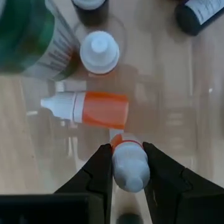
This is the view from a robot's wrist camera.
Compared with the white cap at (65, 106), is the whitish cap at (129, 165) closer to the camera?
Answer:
Yes
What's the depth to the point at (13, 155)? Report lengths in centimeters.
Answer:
Maybe 12.6cm.
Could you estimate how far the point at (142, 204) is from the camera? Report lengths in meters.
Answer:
0.132m from the camera.
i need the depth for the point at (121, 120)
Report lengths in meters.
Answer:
I'd say 0.113m.
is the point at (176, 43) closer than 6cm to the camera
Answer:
No
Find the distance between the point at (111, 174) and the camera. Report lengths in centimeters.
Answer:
Depth: 7.5cm.
